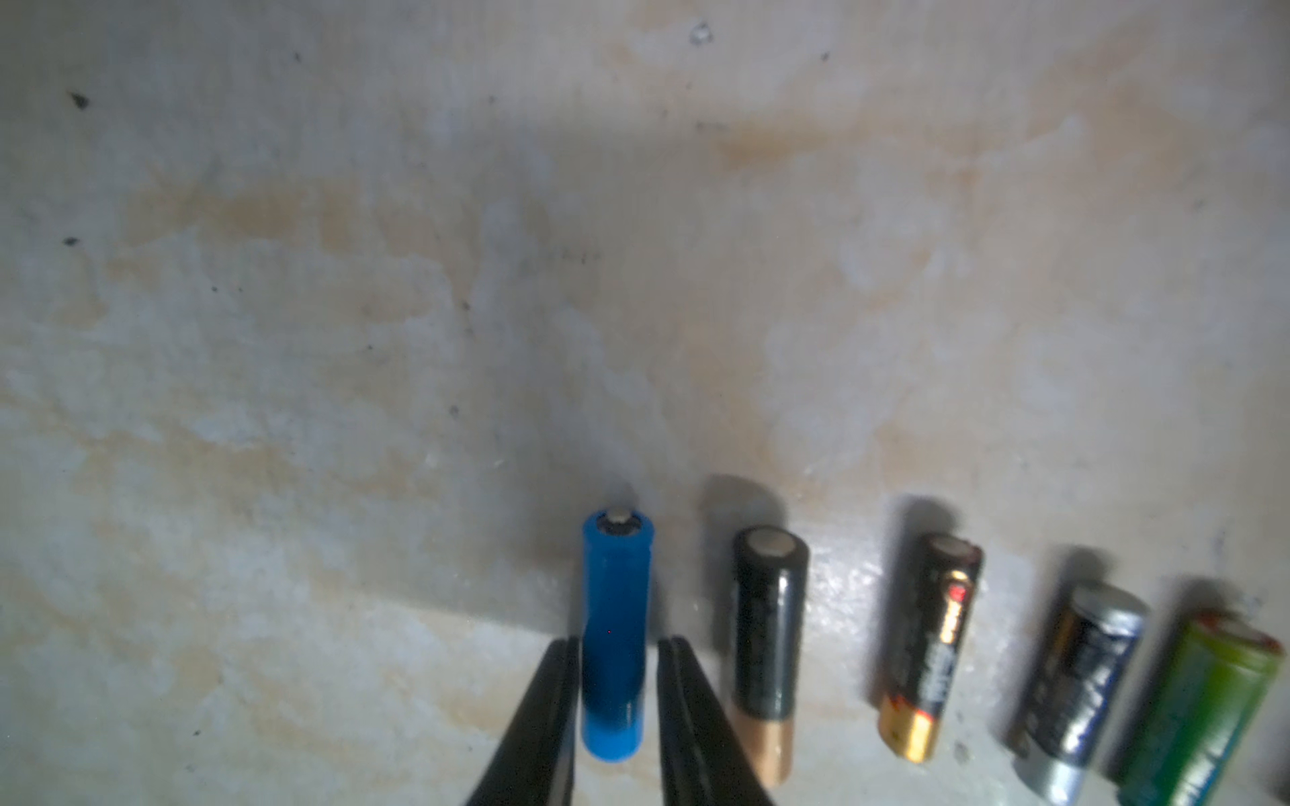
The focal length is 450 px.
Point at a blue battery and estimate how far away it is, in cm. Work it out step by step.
Position in the image: (618, 586)
Opposite edges: (617, 762), (618, 509)
Apparent size = sqrt((618 - 617)**2 + (762 - 509)**2) = 253 px
True size ~ 5.0 cm
Distance from the camera = focal length * true size / apparent size = 450 * 5.0 / 253 = 8.9 cm
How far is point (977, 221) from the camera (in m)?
0.07
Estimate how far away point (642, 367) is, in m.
0.09
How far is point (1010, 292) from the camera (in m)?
0.08
